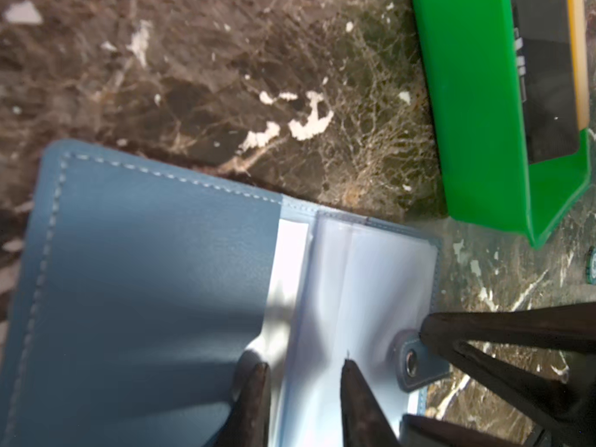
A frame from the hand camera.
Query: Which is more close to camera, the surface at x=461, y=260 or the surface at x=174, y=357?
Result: surface at x=174, y=357
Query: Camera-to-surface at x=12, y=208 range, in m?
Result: 0.065
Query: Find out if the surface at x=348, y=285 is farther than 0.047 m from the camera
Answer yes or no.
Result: Yes.
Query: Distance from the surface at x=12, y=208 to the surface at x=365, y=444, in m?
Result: 0.091
